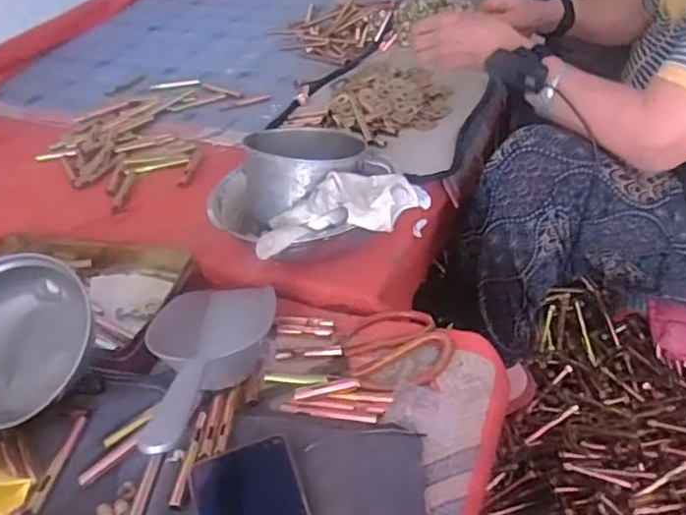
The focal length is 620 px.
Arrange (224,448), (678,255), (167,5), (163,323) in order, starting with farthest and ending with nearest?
1. (167,5)
2. (678,255)
3. (163,323)
4. (224,448)

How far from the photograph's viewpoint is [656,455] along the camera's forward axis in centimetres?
86.9

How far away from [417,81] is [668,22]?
1.154 ft

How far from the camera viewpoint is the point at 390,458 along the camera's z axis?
1.587 ft

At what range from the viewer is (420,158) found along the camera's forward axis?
79.1cm

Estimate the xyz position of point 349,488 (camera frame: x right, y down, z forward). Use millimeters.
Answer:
(5, 170, 458)

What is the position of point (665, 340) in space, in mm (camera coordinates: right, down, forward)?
(460, 118, 886)

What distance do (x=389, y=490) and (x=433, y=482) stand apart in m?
0.036

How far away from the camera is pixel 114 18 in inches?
52.25

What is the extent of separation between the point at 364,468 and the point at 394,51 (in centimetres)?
82.6

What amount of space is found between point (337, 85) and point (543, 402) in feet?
1.950

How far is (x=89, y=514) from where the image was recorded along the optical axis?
460 mm

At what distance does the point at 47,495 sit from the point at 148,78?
80.0 centimetres

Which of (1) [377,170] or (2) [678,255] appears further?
(2) [678,255]

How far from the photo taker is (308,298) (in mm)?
642

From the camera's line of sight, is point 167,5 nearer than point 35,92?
No

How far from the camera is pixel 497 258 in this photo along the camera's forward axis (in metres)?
0.773

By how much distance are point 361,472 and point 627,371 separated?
67.9 cm

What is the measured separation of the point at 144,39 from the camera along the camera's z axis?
4.066 feet

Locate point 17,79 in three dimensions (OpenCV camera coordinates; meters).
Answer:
(-0.578, -0.316, 1.114)

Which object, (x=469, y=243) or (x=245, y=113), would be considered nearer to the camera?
(x=469, y=243)

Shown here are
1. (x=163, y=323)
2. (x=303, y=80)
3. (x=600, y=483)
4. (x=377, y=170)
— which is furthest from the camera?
(x=303, y=80)

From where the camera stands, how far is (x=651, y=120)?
68.7 cm
